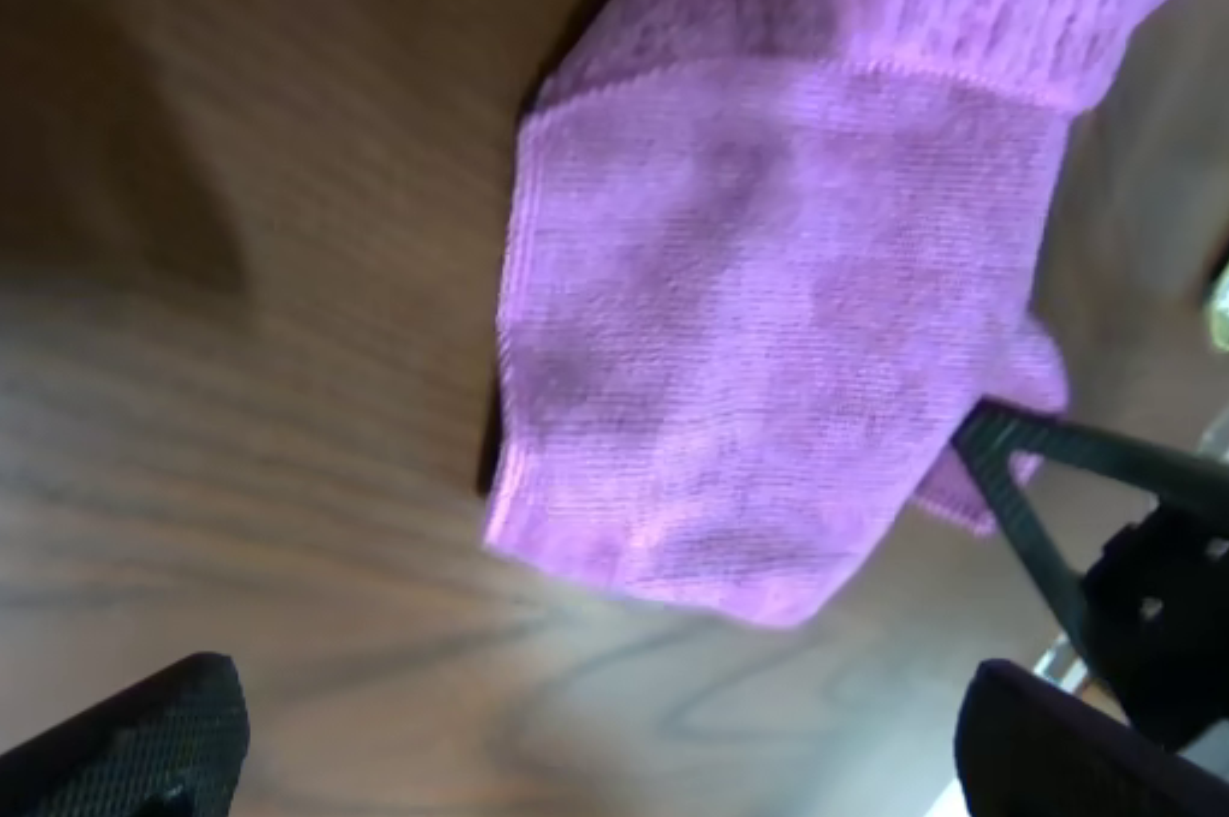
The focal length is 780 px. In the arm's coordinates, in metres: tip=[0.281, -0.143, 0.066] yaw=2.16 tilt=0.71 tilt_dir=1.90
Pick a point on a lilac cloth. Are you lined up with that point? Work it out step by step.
Lilac cloth: pixel (792, 142)
Going straight down, the gripper lands at: (315, 404)
Offset right in the picture: about 0.109 m
Offset up in the picture: about 0.032 m
Picture right, in the arm's axes = (cos(yaw), sin(yaw)) = (cos(2.16), sin(2.16)) = (-0.556, 0.831)
Picture up, in the arm's axes = (-sin(yaw), cos(yaw)) = (-0.831, -0.556)
Move = offset right * picture right + offset up * picture up = 0.109 * (-0.556, 0.831) + 0.032 * (-0.831, -0.556) = (-0.087, 0.073) m
Target = tip + move = (0.281, -0.143) + (-0.087, 0.073) = (0.194, -0.070) m
Distance to move = sqrt((-0.087)^2 + 0.073^2) = 0.114 m
Lined up (within 0.02 m)? 0.114 >= 0.02, so no
